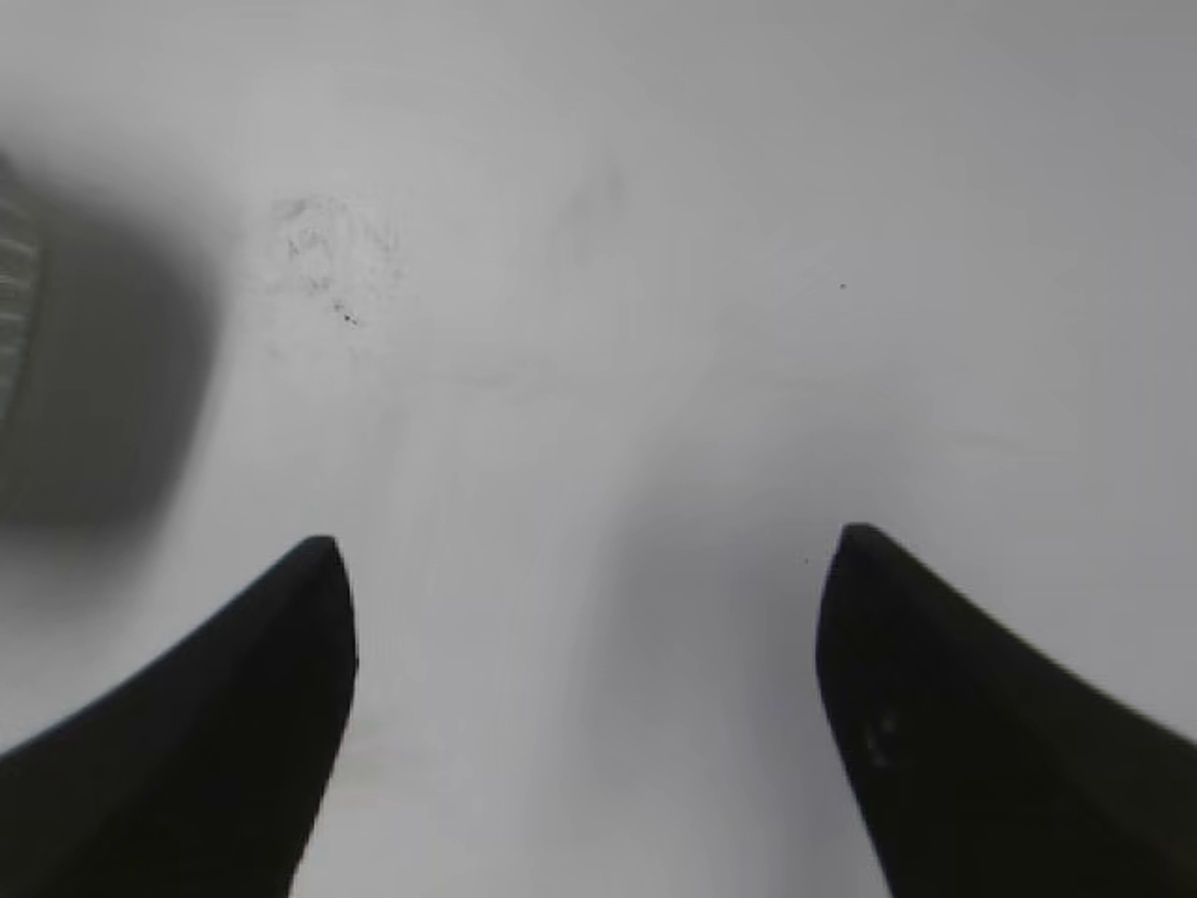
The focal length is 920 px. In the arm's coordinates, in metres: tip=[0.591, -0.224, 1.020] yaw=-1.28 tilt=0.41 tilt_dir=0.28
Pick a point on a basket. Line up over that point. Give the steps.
Basket: pixel (15, 281)
Spot straight below the gripper: (580, 471)
Error right in the image ≈ -0.207 m
Error up in the image ≈ 0.073 m
Image right, in the arm's axes = (cos(yaw), sin(yaw)) = (cos(-1.28), sin(-1.28)) = (0.287, -0.958)
Image up, in the arm's axes = (-sin(yaw), cos(yaw)) = (0.958, 0.287)
Move = error right × image right + error up × image up = -0.207 × (0.287, -0.958) + 0.073 × (0.958, 0.287) = (0.011, 0.219) m
Goal = tip + move = (0.591, -0.224) + (0.011, 0.219) = (0.602, -0.005) m
Distance to move = √(0.011² + 0.219²) = 0.219 m
Lined up already (within 0.02 m)? 0.219 ≥ 0.02, so no
